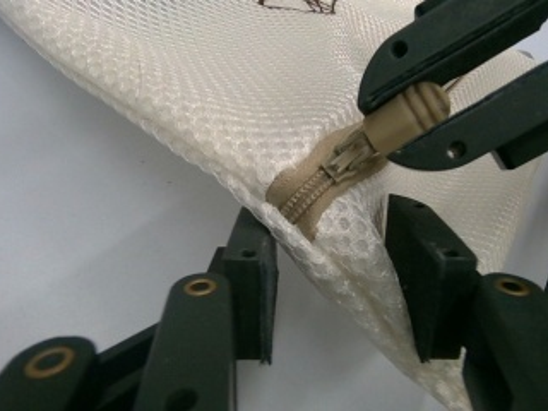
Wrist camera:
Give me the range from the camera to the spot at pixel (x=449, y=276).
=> About 62 mm
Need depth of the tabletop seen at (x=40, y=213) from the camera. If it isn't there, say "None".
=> About 121 mm
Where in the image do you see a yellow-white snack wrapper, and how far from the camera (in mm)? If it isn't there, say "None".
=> None
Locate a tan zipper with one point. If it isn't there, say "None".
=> (x=312, y=182)
